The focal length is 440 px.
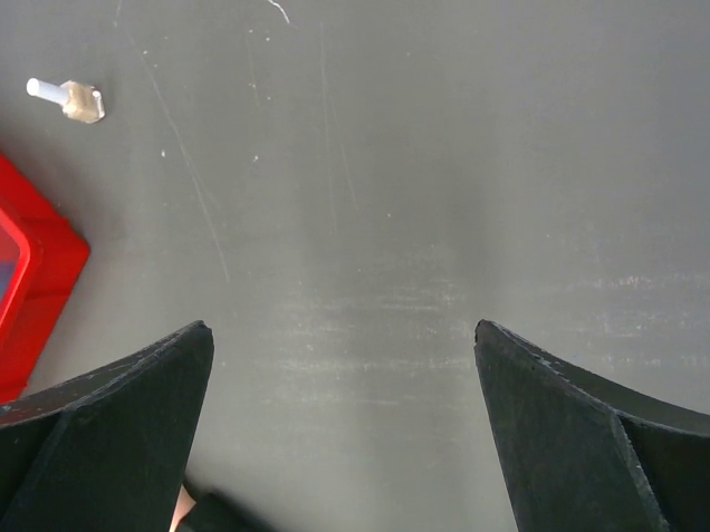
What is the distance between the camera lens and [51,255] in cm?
44.2

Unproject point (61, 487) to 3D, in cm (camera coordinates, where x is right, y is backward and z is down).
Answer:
(-4.8, -7.0, 3.6)

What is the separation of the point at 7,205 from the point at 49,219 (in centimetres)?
4.4

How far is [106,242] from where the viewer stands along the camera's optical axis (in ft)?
1.579

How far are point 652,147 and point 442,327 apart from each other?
19.1 centimetres

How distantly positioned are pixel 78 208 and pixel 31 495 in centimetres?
51.9

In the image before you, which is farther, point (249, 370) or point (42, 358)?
point (42, 358)

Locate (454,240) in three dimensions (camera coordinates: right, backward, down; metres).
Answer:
(0.078, -0.342, -0.020)

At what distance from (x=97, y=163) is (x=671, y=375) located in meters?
0.567

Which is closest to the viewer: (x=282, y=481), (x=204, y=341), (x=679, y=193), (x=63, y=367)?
(x=204, y=341)

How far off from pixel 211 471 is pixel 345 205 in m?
0.302

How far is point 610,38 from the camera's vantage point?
29.8 centimetres

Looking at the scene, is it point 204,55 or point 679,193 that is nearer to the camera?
point 679,193

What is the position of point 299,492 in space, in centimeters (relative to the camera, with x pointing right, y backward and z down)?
(-5.2, -40.3, 21.1)

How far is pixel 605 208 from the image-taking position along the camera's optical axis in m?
0.303

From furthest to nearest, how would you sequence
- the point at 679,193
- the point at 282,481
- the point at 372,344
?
the point at 282,481 > the point at 372,344 > the point at 679,193

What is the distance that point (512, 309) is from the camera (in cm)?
32.8

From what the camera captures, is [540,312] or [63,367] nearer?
[540,312]

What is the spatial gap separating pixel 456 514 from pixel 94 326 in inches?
16.83

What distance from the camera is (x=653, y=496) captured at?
62 mm

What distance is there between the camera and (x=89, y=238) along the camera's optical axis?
49.1 cm

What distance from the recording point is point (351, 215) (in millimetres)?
372

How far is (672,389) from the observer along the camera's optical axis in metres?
0.292
